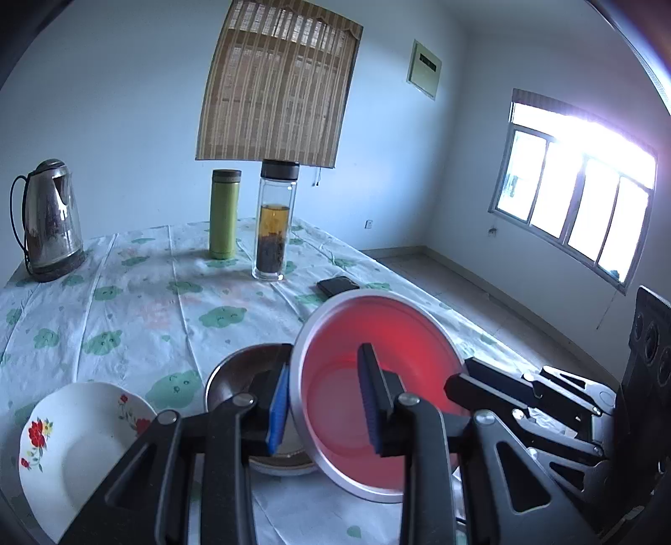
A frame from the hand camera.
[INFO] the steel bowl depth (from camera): 0.2 m
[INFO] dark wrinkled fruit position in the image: not in this picture
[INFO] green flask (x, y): (225,214)
